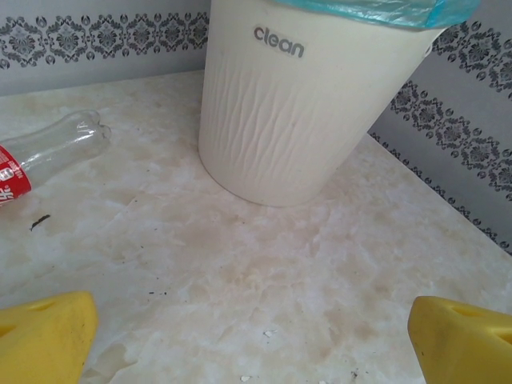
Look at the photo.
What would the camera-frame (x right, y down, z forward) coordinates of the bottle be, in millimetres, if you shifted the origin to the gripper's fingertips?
[-239, -84, 273]
